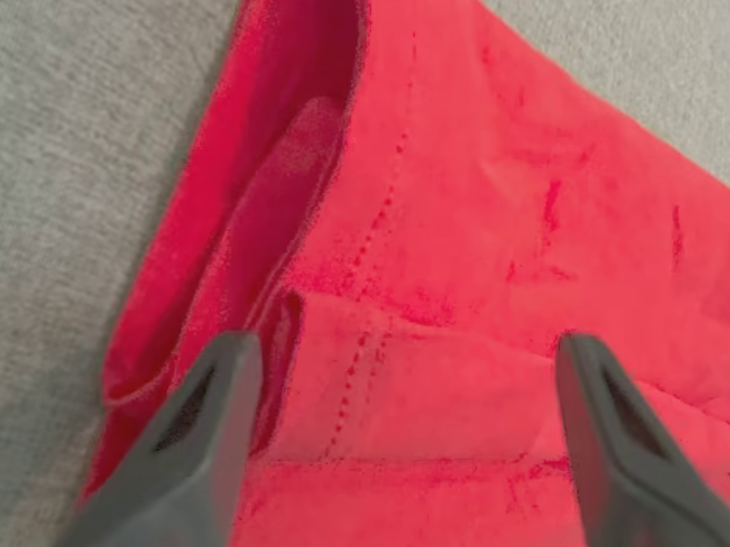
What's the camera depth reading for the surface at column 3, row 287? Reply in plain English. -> From the lens, the surface at column 3, row 287 is about 11.0 centimetres away.
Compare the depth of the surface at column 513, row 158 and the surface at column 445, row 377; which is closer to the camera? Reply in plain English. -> Measured from the camera, the closer of the surface at column 513, row 158 and the surface at column 445, row 377 is the surface at column 445, row 377.
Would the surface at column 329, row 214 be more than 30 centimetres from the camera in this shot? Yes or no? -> no
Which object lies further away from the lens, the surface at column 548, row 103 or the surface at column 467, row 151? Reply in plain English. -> Of the two, the surface at column 548, row 103 and the surface at column 467, row 151, the farther is the surface at column 548, row 103.
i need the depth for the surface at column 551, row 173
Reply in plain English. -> In this image, the depth of the surface at column 551, row 173 is roughly 17.2 centimetres.
